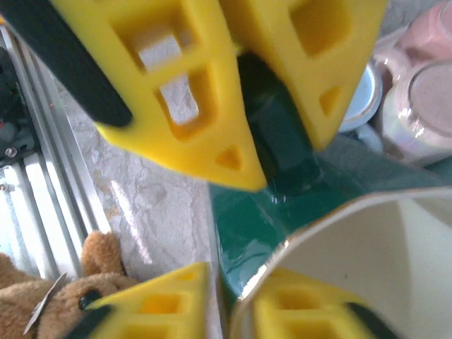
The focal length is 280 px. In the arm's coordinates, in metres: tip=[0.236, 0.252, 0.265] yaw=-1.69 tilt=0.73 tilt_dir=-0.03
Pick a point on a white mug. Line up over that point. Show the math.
White mug: pixel (414, 116)
Spot straight below the gripper: (230, 274)
Offset right in the image ≈ 0.151 m
Offset up in the image ≈ 0.115 m
Image right, in the arm's axes = (cos(yaw), sin(yaw)) = (cos(-1.69), sin(-1.69)) = (-0.119, -0.993)
Image up, in the arm's axes = (-sin(yaw), cos(yaw)) = (0.993, -0.119)
Move = offset right * image right + offset up * image up = 0.151 * (-0.119, -0.993) + 0.115 * (0.993, -0.119) = (0.096, -0.164) m
Goal = tip + move = (0.236, 0.252) + (0.096, -0.164) = (0.332, 0.088) m
Distance to move = sqrt(0.096^2 + (-0.164)^2) = 0.190 m
Lined up to begin with (within 0.02 m)? 0.190 >= 0.02, so no
